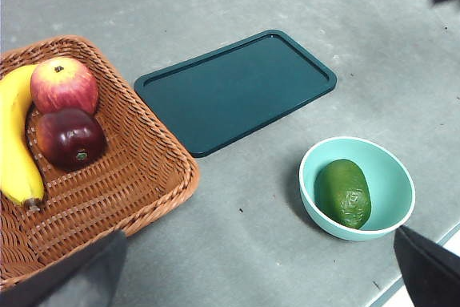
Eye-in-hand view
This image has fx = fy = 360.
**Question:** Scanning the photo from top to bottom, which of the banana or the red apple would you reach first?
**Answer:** the red apple

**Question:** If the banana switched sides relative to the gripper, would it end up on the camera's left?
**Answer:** no

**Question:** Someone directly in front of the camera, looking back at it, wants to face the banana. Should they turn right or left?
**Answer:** right

